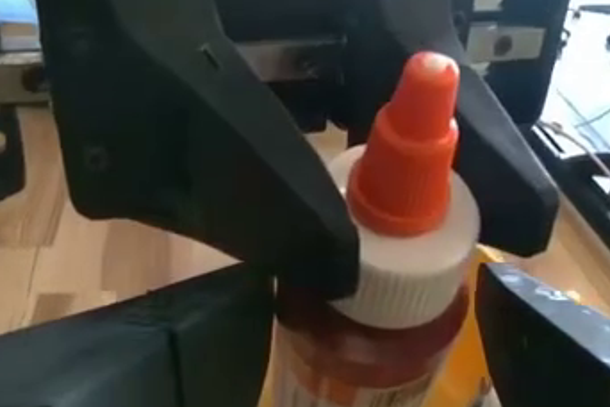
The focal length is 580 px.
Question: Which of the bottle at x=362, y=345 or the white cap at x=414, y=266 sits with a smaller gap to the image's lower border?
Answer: the bottle

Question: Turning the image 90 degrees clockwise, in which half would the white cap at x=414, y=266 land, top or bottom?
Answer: bottom

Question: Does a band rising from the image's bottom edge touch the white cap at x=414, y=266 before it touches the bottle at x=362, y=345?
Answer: no

